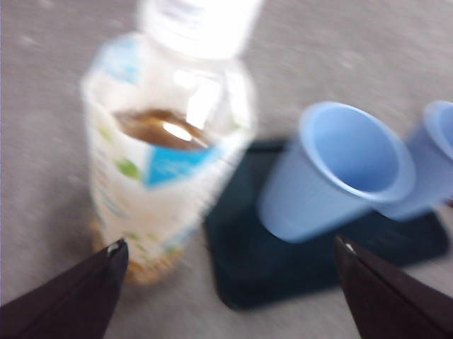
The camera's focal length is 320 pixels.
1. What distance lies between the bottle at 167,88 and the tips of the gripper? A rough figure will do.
around 0.06 meters
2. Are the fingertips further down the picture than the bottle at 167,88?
yes
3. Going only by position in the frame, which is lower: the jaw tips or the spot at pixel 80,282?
the spot at pixel 80,282
